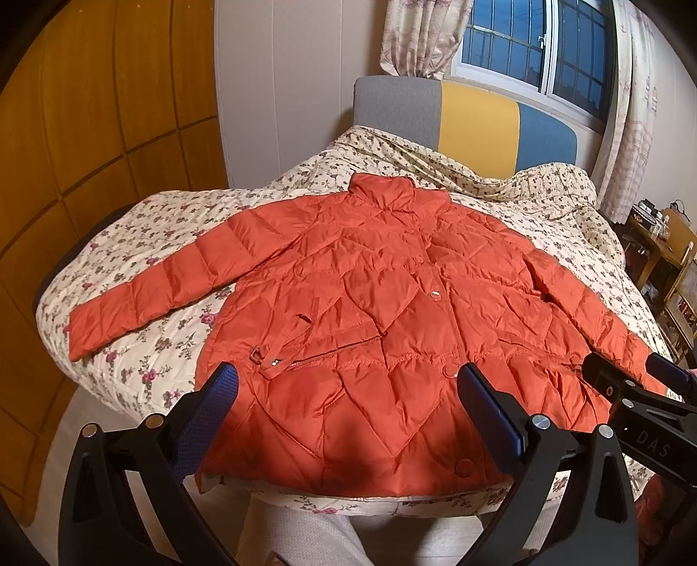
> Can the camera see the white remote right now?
no
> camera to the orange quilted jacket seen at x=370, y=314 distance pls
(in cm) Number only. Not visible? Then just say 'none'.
30.8
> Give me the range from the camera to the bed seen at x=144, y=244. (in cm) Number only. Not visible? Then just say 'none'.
49.2
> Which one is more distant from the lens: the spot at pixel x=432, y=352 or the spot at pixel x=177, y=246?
spot at pixel x=177, y=246
